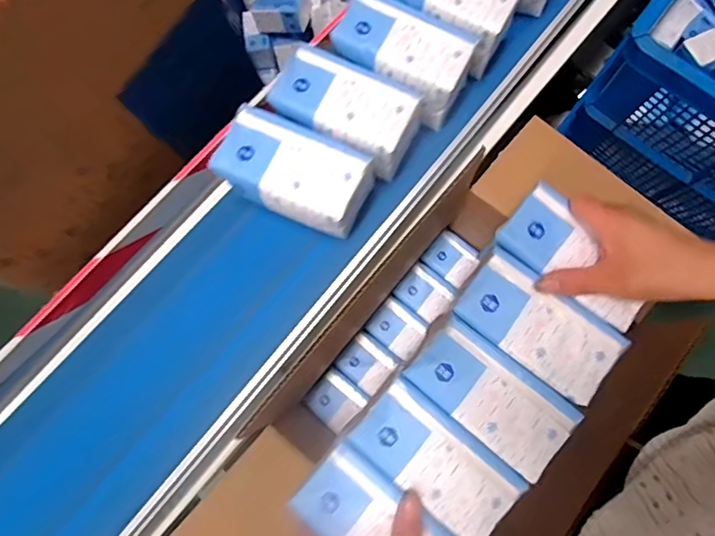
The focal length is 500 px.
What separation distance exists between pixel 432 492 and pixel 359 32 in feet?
1.217

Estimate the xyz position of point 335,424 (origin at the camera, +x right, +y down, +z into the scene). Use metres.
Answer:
(-0.024, 0.200, 0.687)

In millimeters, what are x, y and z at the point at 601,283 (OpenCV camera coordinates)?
(178, 11, 352)

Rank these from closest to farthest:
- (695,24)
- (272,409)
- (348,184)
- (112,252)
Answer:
(348,184) < (112,252) < (272,409) < (695,24)

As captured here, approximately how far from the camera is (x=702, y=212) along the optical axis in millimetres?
780

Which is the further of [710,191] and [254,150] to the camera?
[710,191]

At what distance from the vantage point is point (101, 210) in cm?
50.1

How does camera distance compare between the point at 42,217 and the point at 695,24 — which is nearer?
the point at 42,217

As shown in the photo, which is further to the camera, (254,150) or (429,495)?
(254,150)

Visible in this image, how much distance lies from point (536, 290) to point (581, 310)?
37 millimetres

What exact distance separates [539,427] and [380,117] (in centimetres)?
27.1

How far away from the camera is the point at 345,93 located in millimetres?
424

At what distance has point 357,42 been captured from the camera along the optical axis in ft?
1.405

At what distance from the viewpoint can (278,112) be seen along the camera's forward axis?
1.409 ft

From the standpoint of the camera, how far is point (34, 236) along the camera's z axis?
0.464 metres

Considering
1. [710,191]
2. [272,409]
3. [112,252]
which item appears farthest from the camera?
[710,191]

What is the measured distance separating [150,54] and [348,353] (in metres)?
0.432

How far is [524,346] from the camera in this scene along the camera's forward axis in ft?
1.196

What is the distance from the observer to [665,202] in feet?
2.712

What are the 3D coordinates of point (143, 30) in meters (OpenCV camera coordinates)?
(-0.181, -0.205, 0.435)

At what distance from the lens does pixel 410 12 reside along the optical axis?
43.5 centimetres

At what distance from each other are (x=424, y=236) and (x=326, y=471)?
1.333 feet

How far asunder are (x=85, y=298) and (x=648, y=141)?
0.728 metres
